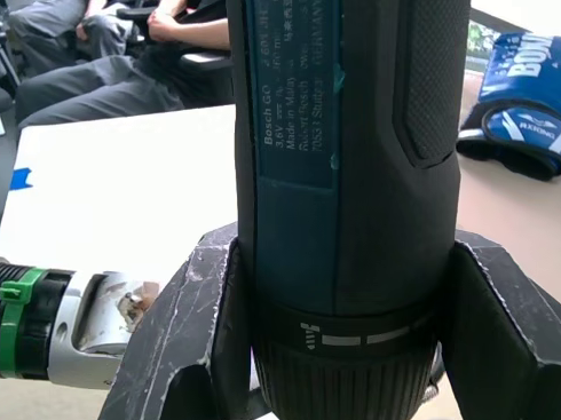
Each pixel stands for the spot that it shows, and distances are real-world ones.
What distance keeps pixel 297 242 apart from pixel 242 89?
0.080 feet

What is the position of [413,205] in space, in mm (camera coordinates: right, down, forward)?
(20, -1, 66)

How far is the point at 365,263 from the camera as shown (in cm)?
6.9

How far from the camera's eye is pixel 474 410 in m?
0.075

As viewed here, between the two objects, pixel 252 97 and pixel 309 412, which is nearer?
pixel 252 97

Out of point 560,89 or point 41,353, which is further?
point 560,89

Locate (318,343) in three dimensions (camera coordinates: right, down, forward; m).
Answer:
(0.007, 0.022, 0.077)

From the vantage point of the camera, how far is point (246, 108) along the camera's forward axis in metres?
0.066

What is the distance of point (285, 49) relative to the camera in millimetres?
60

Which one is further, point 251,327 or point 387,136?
point 251,327

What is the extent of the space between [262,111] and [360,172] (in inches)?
0.64

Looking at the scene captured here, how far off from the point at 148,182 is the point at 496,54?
518 mm

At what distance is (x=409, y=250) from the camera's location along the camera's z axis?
69 mm

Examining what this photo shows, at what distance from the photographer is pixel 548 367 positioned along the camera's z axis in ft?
0.187

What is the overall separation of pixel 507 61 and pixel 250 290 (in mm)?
653

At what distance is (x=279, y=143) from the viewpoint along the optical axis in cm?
6.5

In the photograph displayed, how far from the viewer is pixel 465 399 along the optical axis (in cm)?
7.9

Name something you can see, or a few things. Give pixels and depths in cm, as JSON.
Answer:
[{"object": "handle", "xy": [344, 142], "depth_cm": 6.1}]
